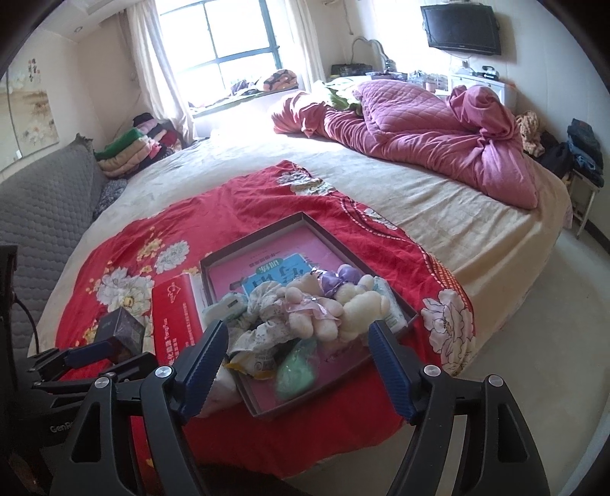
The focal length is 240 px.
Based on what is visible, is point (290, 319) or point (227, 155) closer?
point (290, 319)

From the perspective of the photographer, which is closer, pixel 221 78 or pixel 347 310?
pixel 347 310

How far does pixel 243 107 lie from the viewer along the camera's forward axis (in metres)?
2.404

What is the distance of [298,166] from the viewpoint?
2.364ft

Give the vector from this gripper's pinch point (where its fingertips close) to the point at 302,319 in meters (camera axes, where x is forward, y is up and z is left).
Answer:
(0.080, -0.016, -0.001)

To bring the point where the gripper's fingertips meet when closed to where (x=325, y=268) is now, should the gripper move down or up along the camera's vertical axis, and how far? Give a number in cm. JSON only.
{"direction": "up", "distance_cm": 2.5}

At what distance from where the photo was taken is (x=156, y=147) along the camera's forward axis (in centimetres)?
153.4

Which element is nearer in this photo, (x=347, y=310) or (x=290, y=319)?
(x=290, y=319)

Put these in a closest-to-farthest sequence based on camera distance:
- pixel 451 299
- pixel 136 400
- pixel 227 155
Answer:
pixel 136 400 → pixel 451 299 → pixel 227 155

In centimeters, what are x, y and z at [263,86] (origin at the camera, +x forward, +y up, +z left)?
(231.9, 218.5, 45.9)

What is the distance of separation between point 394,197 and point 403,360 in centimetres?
48.4

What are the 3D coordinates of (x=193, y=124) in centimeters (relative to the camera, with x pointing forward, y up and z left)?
(208.4, 151.3, 118.3)

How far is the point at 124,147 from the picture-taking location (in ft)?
4.423

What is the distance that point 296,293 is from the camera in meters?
0.233

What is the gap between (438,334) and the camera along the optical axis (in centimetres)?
25.3

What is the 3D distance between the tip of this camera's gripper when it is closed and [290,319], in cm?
8.8

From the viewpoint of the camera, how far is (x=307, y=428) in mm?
219

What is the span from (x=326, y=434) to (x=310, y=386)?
0.228 ft

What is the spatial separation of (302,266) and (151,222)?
55.1cm

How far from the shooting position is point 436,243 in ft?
1.214

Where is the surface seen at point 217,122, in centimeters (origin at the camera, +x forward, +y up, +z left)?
(238.6, 169.0, 101.5)

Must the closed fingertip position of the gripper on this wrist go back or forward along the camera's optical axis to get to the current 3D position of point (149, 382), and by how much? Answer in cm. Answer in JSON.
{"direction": "back", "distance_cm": 6.3}

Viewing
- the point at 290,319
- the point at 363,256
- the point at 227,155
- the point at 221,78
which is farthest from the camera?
the point at 221,78

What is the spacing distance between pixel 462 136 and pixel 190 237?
84.5 centimetres

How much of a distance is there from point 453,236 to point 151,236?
75.8 centimetres

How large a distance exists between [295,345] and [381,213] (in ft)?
1.093

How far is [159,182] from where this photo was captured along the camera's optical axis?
3.372 feet
